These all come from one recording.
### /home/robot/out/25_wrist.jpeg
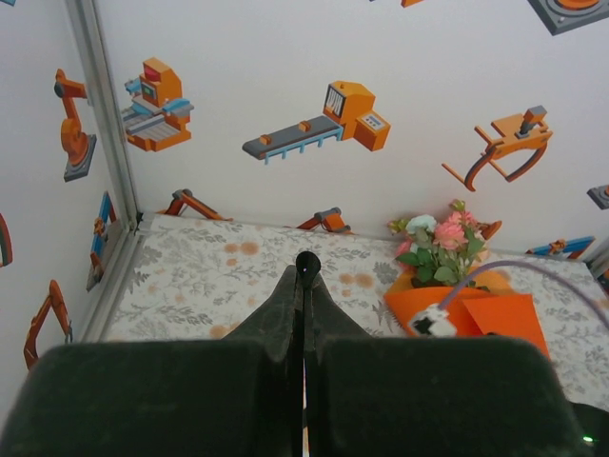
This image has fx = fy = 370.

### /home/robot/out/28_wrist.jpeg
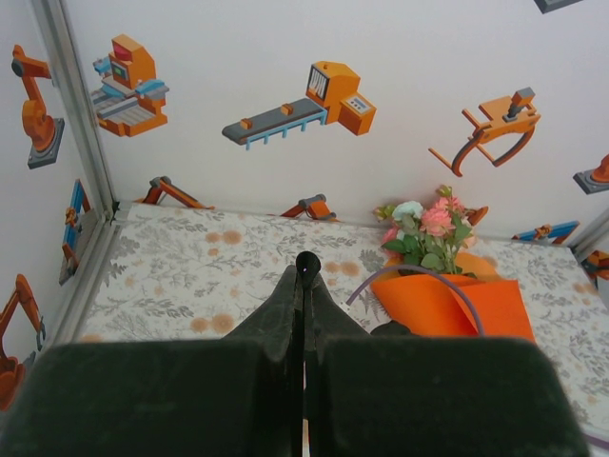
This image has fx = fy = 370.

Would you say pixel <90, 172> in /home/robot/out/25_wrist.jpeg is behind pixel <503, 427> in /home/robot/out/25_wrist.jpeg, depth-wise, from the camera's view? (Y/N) Y.
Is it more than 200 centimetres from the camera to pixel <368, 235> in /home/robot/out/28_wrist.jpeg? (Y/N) N.
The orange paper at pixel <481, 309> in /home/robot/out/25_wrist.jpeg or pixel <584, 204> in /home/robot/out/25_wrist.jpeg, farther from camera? Pixel <584, 204> in /home/robot/out/25_wrist.jpeg is further.
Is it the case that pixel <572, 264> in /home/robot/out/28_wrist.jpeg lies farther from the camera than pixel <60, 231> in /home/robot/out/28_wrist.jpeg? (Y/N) Y.
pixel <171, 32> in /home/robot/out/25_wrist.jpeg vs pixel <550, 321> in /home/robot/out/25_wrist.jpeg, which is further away Pixel <550, 321> in /home/robot/out/25_wrist.jpeg lies farther out.
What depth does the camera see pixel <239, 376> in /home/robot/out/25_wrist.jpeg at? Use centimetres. Close to 3.4 centimetres.
